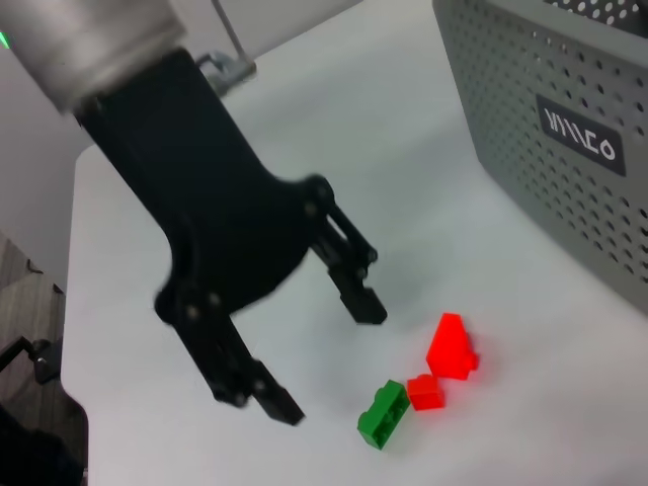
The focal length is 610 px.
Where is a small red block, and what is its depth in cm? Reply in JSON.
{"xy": [425, 391], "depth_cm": 30.1}
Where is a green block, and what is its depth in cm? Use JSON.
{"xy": [384, 413], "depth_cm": 30.1}
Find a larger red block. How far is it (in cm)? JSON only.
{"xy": [451, 347], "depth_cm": 31.2}
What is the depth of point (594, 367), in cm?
29.1
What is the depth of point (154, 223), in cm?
54.7
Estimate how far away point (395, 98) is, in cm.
53.6
